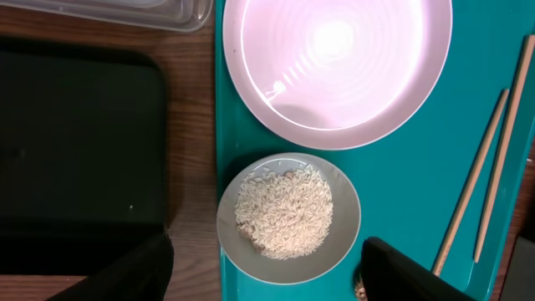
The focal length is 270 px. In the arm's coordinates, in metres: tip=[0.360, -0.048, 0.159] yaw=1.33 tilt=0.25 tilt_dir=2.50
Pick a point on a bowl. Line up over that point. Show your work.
Bowl: at (294, 271)
Where the gripper would land: (250, 148)
Offset right in the picture ≈ 0.039 m
Offset up in the picture ≈ -0.107 m
Picture right, in the arm's axes = (cos(yaw), sin(yaw)) = (cos(1.33), sin(1.33)) = (0.238, 0.971)
Picture up, in the arm's axes = (-sin(yaw), cos(yaw)) = (-0.971, 0.238)
Move = offset right × picture right + offset up × picture up = 0.039 × (0.238, 0.971) + (-0.107) × (-0.971, 0.238) = (0.113, 0.012) m
Target = tip + move = (0.360, -0.048) + (0.113, 0.012) = (0.473, -0.036) m
Length of the move = √(0.113² + 0.012²) = 0.114 m
Lined up to begin with (within 0.02 m)? 0.114 ≥ 0.02, so no
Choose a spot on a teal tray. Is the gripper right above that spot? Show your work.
Teal tray: at (407, 170)
Where the gripper would land: (250, 148)
Offset right in the picture ≈ 0.159 m
Offset up in the picture ≈ -0.026 m
Picture right, in the arm's axes = (cos(yaw), sin(yaw)) = (cos(1.33), sin(1.33)) = (0.238, 0.971)
Picture up, in the arm's axes = (-sin(yaw), cos(yaw)) = (-0.971, 0.238)
Move = offset right × picture right + offset up × picture up = 0.159 × (0.238, 0.971) + (-0.026) × (-0.971, 0.238) = (0.063, 0.148) m
Target = tip + move = (0.360, -0.048) + (0.063, 0.148) = (0.423, 0.100) m
Length of the move = √(0.063² + 0.148²) = 0.161 m
Lined up (within 0.02 m)? 0.161 ≥ 0.02, so no
